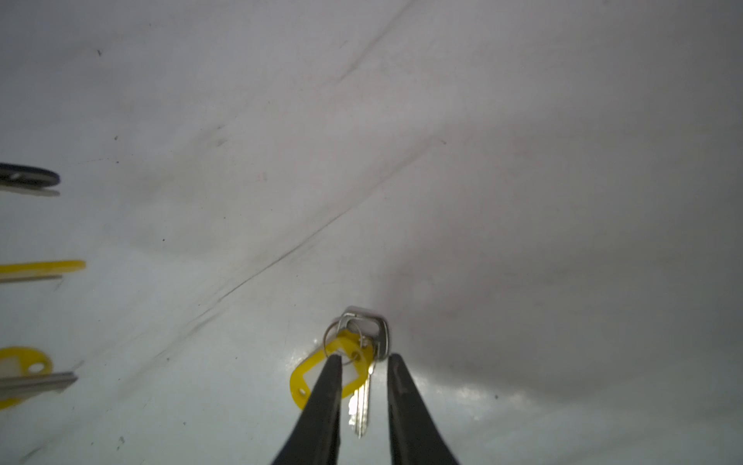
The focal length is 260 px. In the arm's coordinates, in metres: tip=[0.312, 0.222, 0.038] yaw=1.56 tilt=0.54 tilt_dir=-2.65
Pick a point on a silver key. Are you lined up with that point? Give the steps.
Silver key: at (362, 406)
Where the gripper would land: (374, 338)
Error right in the image ≈ -0.007 m
Error up in the image ≈ -0.032 m
Image right, in the arm's axes = (cos(yaw), sin(yaw)) = (cos(1.56), sin(1.56)) = (0.011, 1.000)
Image up, in the arm's axes = (-sin(yaw), cos(yaw)) = (-1.000, 0.011)
Move = error right * image right + error up * image up = -0.007 * (0.011, 1.000) + (-0.032) * (-1.000, 0.011) = (0.032, -0.007) m
Goal = tip + move = (0.312, 0.222) + (0.032, -0.007) = (0.344, 0.215) m
Distance to move = sqrt(0.032^2 + (-0.007)^2) = 0.033 m
Lined up (within 0.02 m)? 0.033 >= 0.02, so no
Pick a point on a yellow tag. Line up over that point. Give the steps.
Yellow tag: at (301, 385)
Where the gripper would land: (374, 338)
Error right in the image ≈ -0.038 m
Error up in the image ≈ -0.025 m
Image right, in the arm's axes = (cos(yaw), sin(yaw)) = (cos(1.56), sin(1.56)) = (0.011, 1.000)
Image up, in the arm's axes = (-sin(yaw), cos(yaw)) = (-1.000, 0.011)
Move = error right * image right + error up * image up = -0.038 * (0.011, 1.000) + (-0.025) * (-1.000, 0.011) = (0.025, -0.038) m
Goal = tip + move = (0.312, 0.222) + (0.025, -0.038) = (0.337, 0.184) m
Distance to move = sqrt(0.025^2 + (-0.038)^2) = 0.045 m
Lined up before moving (within 0.02 m)? 0.045 >= 0.02, so no
